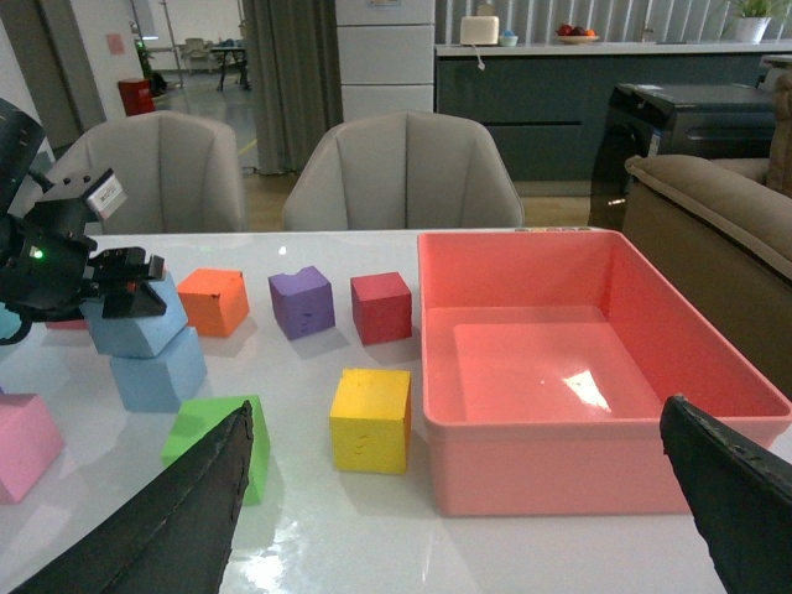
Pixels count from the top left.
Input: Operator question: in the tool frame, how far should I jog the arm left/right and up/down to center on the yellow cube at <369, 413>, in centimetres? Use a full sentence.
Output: The in-plane displacement from the gripper axis to the yellow cube at <369, 413> amounts to 3.0 centimetres to the left and 20.0 centimetres down.
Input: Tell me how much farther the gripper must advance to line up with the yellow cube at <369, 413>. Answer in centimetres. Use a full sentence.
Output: The forward offset of the yellow cube at <369, 413> from the gripper's fingertips along the approach axis is 21.6 centimetres.
